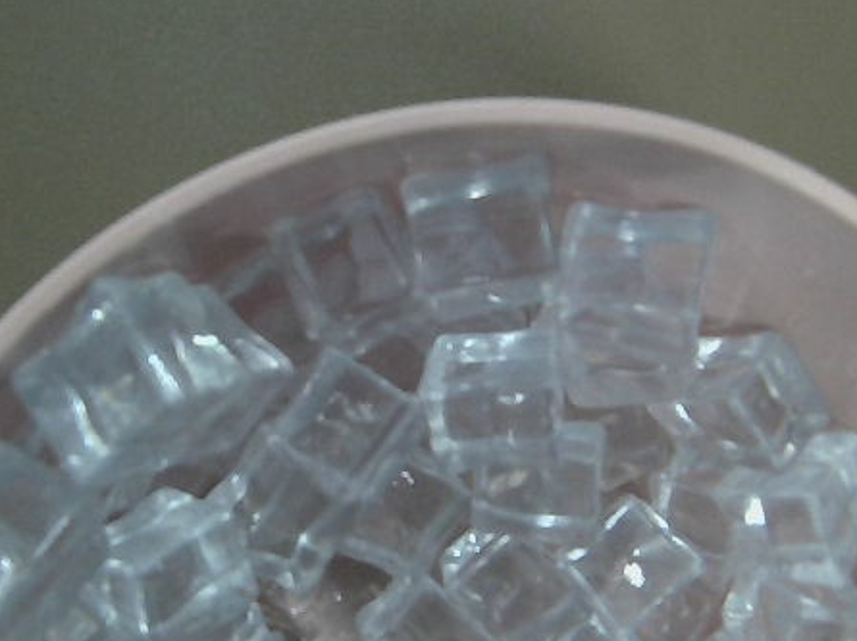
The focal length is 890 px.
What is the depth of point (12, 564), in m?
0.13
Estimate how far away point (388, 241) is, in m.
0.15
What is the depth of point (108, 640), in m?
0.15
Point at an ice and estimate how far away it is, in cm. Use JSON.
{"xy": [665, 247], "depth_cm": 14.9}
